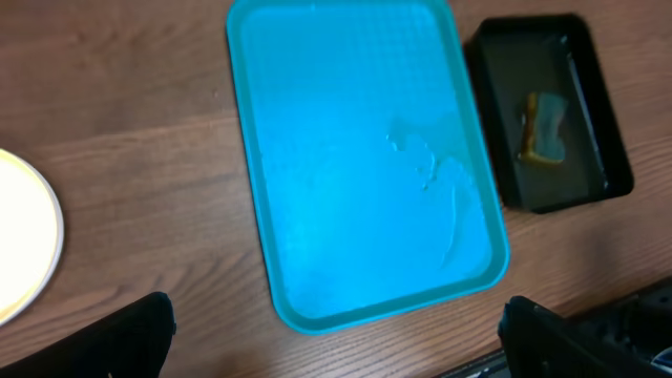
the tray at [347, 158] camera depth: 421mm.
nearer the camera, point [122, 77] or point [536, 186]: Point [122, 77].
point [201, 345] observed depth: 356mm.
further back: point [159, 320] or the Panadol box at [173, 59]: Not visible.
